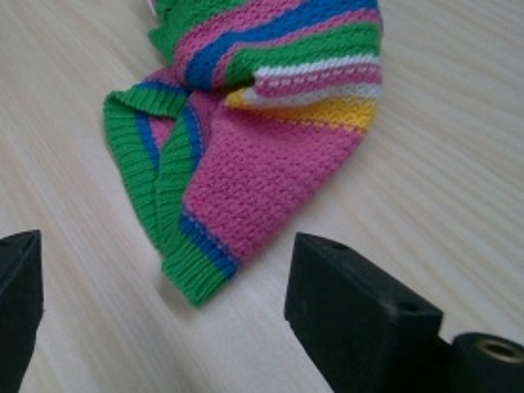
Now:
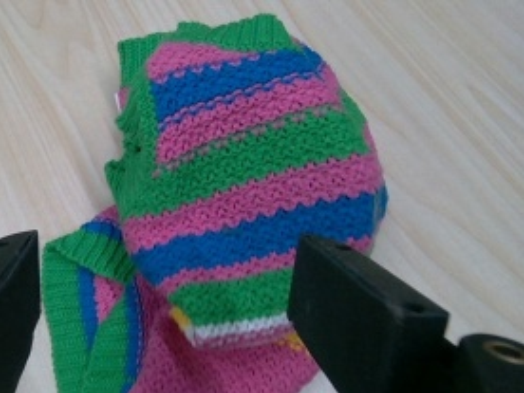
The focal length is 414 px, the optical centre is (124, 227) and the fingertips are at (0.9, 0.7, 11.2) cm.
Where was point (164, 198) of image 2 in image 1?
[209, 2]
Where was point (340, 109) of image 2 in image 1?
out of view
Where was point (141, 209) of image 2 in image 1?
[191, 22]
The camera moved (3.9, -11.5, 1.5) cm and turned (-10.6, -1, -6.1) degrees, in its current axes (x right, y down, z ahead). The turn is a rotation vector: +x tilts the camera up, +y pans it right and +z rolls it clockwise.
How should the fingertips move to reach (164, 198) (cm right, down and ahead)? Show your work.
Same point in image 1: (209, 2)
Lens distortion: small
Corrected for the turn = (209, 2) rotated by (10.6, 1, 6.1) degrees = (259, -98)
Shift in y = -98 - 198 = -296 px
Pixels from centre = -98 - 227 = -325 px
Depth = (focal length × move down - pixels from centre × move ahead) / shift = (414 × (-11.5) - (-325) × 1.5) / (-296) = (-4761 - (-487.5)) / (-296) = -4273.5 / (-296) = 14.4 cm
Right of the camera = (x - centre x) × depth / focal length = (164 - 124) × 14.4 / 414 = 1.4 cm
Down from the camera = (y - centre y) × depth / focal length = (198 - 227) × 14.4 / 414 = -1.0 cm
Offset = (right, down, depth) - fingertips = (1.4, -1.0, 14.4) - (0.9, 0.7, 11.2) = (0.5, -1.7, 3.2) cm
Between the fingers? no
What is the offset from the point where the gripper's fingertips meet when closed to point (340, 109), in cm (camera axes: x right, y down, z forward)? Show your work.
Same point in image 1: out of view, so can't triangulate
Depth by eye ≈ 13.9 cm
Right of the camera = (x - centre x) × depth / focal length = (340 - 124) × 13.9 / 414 = 7.3 cm
Down from the camera = (y - centre y) × depth / focal length = (109 - 227) × 13.9 / 414 = -4.0 cm
Offset = (right, down, depth) - fingertips = (7.3, -4.0, 13.9) - (0.9, 0.7, 11.2) = (6.4, -4.7, 2.7) cm
Between the fingers? no
